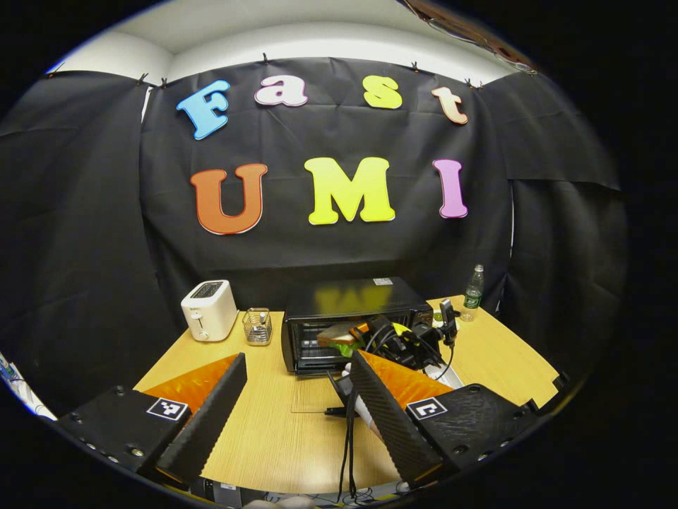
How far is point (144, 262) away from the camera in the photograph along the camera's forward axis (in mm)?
599

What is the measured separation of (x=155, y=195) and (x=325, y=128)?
2.360 feet

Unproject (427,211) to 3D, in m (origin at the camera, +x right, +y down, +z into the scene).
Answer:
(0.350, -0.187, 0.819)

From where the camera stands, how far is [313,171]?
750mm

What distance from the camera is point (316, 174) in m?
0.753

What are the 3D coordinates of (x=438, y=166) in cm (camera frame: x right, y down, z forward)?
(41.6, -39.9, 78.8)

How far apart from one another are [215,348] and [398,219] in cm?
77.8

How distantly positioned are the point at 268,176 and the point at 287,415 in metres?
0.802

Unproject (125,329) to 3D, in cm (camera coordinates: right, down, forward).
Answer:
(-73.5, 30.5, 47.6)

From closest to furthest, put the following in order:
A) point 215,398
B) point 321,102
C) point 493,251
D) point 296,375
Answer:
point 215,398 < point 296,375 < point 321,102 < point 493,251

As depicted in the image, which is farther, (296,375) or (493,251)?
(493,251)

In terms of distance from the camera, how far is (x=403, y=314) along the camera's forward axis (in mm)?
423

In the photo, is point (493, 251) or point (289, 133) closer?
point (289, 133)

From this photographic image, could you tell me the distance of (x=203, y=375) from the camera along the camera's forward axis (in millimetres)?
90

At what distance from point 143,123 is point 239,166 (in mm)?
575

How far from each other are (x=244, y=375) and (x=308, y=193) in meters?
0.725

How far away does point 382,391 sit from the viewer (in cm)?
9.0

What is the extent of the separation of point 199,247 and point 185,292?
232 mm

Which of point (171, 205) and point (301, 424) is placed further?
point (171, 205)

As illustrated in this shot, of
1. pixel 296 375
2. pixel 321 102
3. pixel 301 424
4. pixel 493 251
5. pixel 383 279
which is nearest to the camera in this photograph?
pixel 301 424

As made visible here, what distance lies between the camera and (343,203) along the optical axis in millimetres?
784

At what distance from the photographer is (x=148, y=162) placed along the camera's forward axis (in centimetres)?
57.9

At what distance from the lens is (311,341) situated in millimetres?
513
